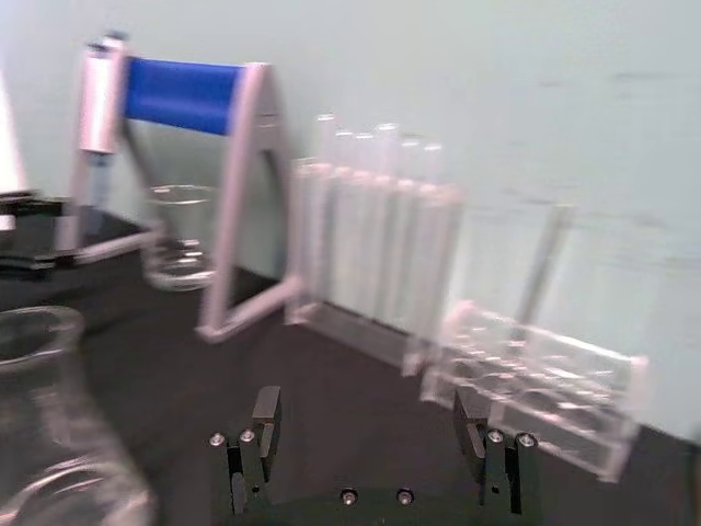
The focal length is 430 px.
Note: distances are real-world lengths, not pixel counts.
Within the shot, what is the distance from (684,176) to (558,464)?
0.240 m

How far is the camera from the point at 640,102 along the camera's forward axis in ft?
1.055

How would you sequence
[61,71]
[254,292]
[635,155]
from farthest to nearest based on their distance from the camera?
[61,71], [254,292], [635,155]

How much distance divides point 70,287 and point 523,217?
0.524m

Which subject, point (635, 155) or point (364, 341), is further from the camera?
point (364, 341)

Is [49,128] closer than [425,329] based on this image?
No

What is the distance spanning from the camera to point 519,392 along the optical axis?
0.403 meters

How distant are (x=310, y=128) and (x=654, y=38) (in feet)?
1.065

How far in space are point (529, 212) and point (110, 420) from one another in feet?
1.300

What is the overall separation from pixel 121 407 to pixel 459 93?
40.0cm

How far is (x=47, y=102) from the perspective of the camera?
81.3cm

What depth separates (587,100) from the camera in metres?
0.339

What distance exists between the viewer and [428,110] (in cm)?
41.3

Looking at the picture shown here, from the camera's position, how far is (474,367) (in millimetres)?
433

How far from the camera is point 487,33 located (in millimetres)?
365

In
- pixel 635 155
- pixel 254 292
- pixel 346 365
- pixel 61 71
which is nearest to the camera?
pixel 635 155

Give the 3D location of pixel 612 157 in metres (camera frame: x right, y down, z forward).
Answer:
(0.212, -0.085, 0.341)

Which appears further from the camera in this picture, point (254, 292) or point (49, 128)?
point (49, 128)

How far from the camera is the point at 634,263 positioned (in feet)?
1.165

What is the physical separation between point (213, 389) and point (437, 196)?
26.1cm

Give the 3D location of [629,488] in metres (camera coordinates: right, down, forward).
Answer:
(0.213, 0.170, 0.323)

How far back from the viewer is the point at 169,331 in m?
0.461

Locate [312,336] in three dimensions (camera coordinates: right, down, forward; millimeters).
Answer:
(-38, 81, 473)
